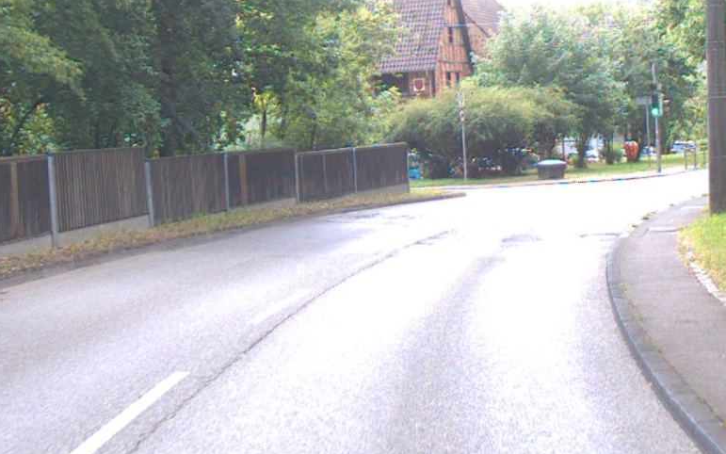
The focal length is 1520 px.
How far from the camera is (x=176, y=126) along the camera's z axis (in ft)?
94.2

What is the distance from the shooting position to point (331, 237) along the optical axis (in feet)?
82.1

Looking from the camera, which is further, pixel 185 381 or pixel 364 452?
pixel 185 381

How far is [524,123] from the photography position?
201 feet

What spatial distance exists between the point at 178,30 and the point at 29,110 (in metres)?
3.75

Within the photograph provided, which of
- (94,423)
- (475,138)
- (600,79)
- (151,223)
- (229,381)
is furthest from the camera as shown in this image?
(600,79)

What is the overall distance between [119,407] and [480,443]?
2.29 m

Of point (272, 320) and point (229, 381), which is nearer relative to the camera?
point (229, 381)

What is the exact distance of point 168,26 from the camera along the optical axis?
2854cm

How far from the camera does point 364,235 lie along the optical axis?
25.6 metres

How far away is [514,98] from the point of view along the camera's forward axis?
6108 centimetres

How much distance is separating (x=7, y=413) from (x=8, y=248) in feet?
30.7

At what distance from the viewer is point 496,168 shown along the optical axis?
64.8 m

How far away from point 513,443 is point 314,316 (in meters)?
6.11

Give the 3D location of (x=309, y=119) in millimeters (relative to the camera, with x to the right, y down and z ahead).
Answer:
(-1383, -2668, 39517)

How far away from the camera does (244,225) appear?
26710mm

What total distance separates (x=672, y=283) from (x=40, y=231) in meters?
7.97

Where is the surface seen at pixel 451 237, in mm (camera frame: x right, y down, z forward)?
(1461, 171, 24963)

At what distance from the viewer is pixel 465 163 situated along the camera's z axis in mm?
62289

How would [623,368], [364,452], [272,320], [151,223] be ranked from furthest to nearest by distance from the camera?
1. [151,223]
2. [272,320]
3. [623,368]
4. [364,452]

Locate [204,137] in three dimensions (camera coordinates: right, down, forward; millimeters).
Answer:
(-3284, -1780, 31657)

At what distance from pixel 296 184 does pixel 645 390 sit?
21399 millimetres

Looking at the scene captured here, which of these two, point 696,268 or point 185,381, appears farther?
point 696,268
